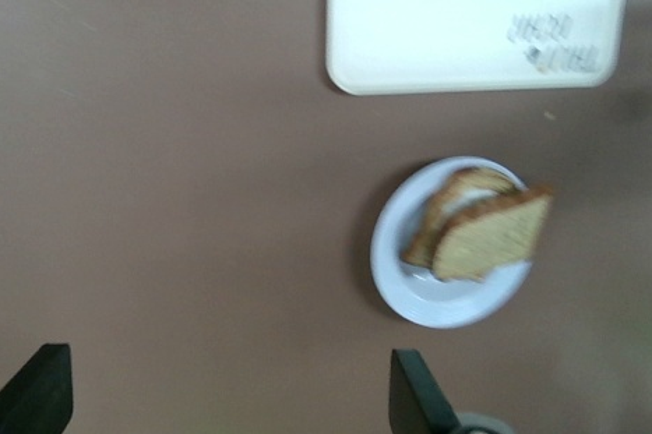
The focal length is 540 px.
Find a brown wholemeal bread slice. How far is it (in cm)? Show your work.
Location: (493, 233)
Edges: (434, 255), (546, 215)
Size in the image = sqrt((546 - 434)^2 + (255 - 215)^2) = 119 px
Actual size: about 13.6 cm
Distance from the camera = focal length * actual size / size in the image = 540 * 13.6 / 119 = 61.7 cm
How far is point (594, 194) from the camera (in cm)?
73.4
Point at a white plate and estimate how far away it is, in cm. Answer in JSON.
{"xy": [434, 303], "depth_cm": 68.5}
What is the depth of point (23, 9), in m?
0.527
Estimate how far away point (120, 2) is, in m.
0.545
